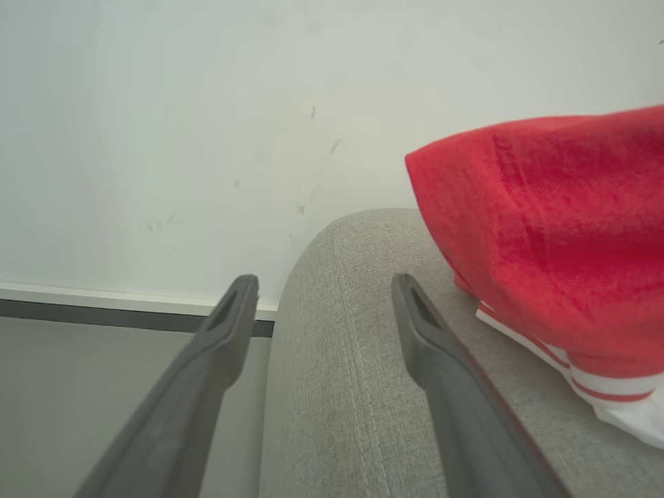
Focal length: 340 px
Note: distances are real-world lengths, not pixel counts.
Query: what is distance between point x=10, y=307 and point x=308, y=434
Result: 609 mm
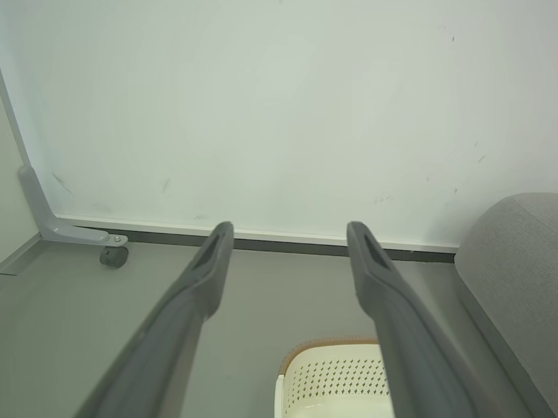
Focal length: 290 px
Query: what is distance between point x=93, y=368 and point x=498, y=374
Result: 822 mm
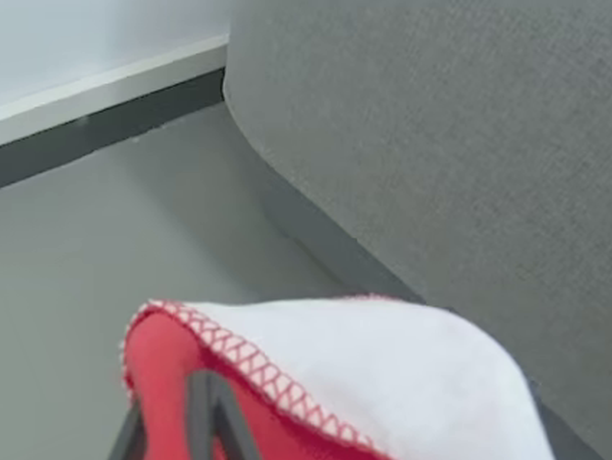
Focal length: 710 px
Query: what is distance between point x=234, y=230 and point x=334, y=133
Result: 176 mm
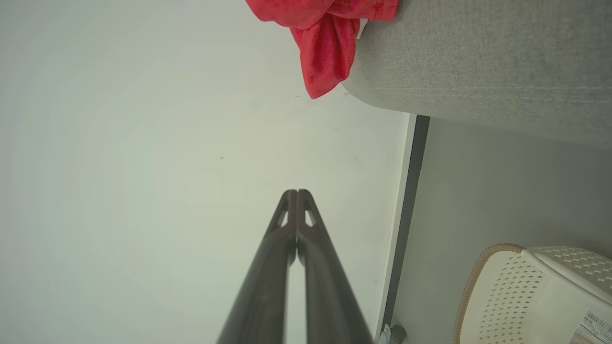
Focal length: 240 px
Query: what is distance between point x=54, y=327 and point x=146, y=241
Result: 583 mm
